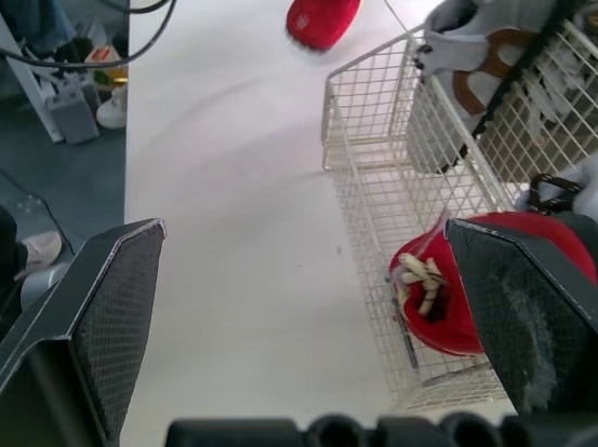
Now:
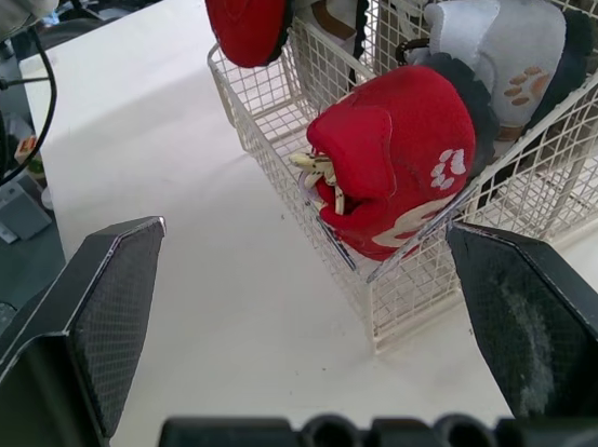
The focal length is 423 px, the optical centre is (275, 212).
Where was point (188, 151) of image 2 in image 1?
[270, 148]
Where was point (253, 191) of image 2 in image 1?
[321, 215]
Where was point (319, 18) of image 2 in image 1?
[455, 86]
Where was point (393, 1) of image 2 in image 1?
[532, 95]
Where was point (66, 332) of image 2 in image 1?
on the gripper
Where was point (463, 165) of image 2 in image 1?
hidden
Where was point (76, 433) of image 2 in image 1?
on the gripper
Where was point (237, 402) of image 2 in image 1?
hidden
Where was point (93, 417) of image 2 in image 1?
on the gripper
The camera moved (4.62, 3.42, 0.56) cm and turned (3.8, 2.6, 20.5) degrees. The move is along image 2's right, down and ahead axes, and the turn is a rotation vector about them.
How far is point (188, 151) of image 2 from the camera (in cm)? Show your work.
Same point in image 1: (270, 148)
Lens distortion: small
Without the rotation = (270, 148) rotated by (-3.8, -2.6, -20.5) degrees = (234, 185)
Parallax in x = 234 − 188 = 46 px
Pixels from centre = 234 − 275 = -41 px
Depth = (focal length × move right − pixels from centre × move ahead) ÷ parallax = (423 × 4.62 − (-41) × 0.56) ÷ 46 = (1954.26 − (-22.96)) ÷ 46 = 1977.22 ÷ 46 = 43.0 cm
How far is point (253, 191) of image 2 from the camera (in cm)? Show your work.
Same point in image 1: (321, 215)
Lens distortion: small
Without the rotation = (321, 215) rotated by (-3.8, -2.6, -20.5) degrees = (305, 230)
Parallax in x = 305 − 253 = 52 px
Pixels from centre = 305 − 275 = 30 px
Depth = (focal length × move right − pixels from centre × move ahead) ÷ parallax = (423 × 4.62 − 30 × 0.56) ÷ 52 = (1954.26 − 16.8) ÷ 52 = 1937.46 ÷ 52 = 37.3 cm
